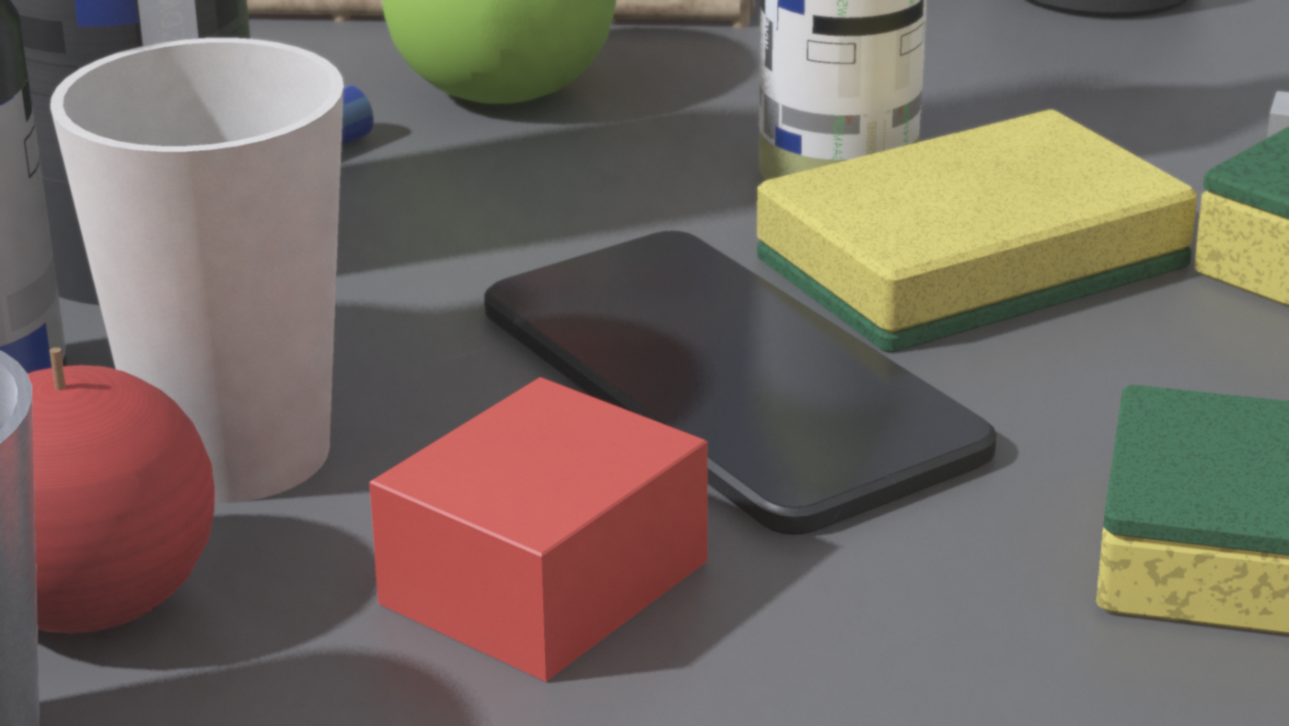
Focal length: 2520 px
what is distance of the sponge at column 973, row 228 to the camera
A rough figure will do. Approximately 74 centimeters.
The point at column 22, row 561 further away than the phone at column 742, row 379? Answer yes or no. No.
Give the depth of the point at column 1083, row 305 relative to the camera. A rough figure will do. Approximately 76 centimeters.
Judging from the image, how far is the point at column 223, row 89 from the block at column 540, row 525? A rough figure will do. Approximately 16 centimeters.
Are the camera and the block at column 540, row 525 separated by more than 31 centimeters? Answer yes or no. Yes.
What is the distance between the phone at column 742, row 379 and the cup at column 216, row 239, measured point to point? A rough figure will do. Approximately 16 centimeters.
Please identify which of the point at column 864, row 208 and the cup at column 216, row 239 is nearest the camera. The cup at column 216, row 239.
